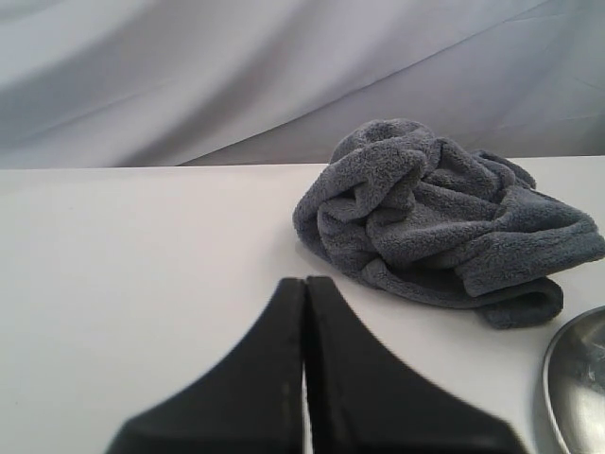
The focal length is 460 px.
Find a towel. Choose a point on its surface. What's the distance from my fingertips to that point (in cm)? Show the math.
Where the fingertips would meet: pixel (307, 329), depth ≈ 12.0 cm
Towel: pixel (444, 212), depth ≈ 43.7 cm
Ahead = object depth − fingertip depth = 43.7 − 12.0 = 31.7 cm
Right of the fingertips ≈ 13.3 cm
Down from the fingertips ≈ -2.6 cm
Total distance = √(ahead² + right² + down²) = √(31.7² + 13.3² + (-2.6)²) = 34.5 cm
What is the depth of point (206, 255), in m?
0.491
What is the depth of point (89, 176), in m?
0.686
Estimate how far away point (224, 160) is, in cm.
115.5
